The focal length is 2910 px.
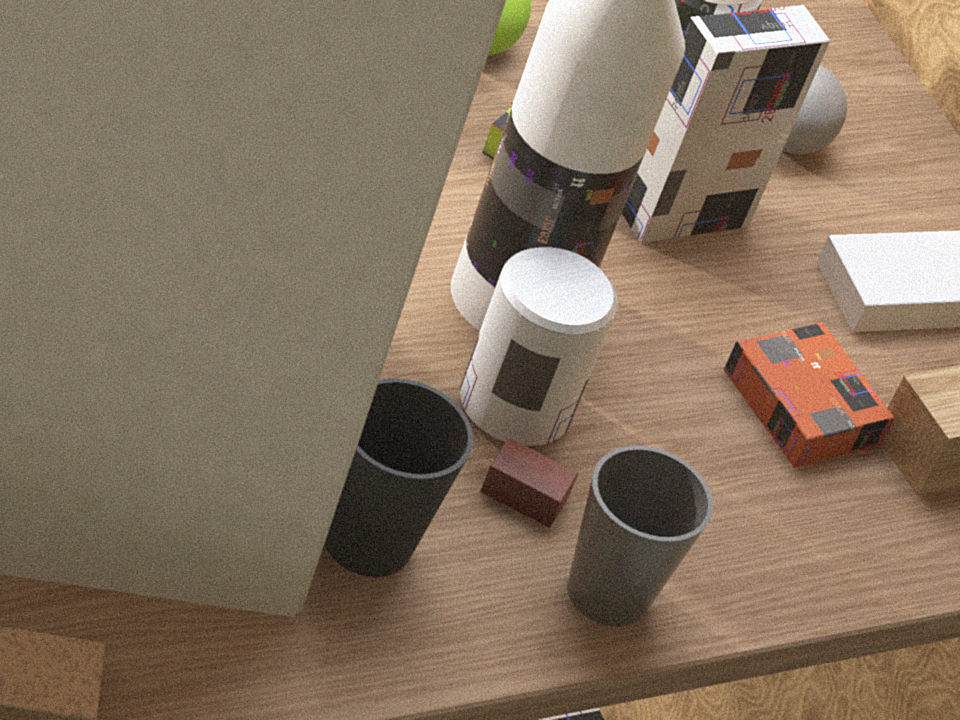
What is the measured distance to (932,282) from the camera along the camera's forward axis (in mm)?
2001

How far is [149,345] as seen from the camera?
1525 mm

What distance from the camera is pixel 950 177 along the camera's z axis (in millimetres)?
2134

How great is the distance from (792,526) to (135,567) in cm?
43.6

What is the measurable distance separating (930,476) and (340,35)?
0.653 metres

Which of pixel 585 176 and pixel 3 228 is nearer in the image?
pixel 3 228

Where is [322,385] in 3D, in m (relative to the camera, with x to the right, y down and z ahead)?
(-0.084, 0.014, 1.549)

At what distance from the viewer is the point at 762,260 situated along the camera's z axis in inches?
79.29

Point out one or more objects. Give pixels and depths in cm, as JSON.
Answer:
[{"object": "cup", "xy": [389, 498], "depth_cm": 165.9}]

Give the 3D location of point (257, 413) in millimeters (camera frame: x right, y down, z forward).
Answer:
(-119, 29, 1563)

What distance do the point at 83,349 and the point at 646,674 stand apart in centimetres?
41.3

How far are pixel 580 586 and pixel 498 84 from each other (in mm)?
478

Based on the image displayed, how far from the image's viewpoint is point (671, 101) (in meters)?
1.932

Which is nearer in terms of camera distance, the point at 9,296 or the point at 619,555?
the point at 9,296

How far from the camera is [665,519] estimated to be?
1742 millimetres

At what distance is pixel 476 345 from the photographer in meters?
1.813

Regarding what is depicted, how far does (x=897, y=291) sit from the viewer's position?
198.5 cm
